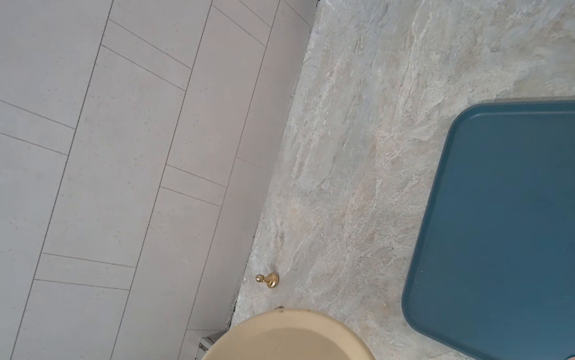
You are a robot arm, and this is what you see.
distance from camera to point (38, 80) - 0.560 meters.
distance from camera to point (282, 18) - 0.781 meters.
distance from camera to point (84, 156) - 0.594 meters.
distance from camera to point (66, 77) - 0.578 meters.
distance from camera to point (228, 194) - 0.738 meters.
distance from camera to point (104, 79) - 0.606 meters.
point (13, 41) depth from viewpoint - 0.545 meters.
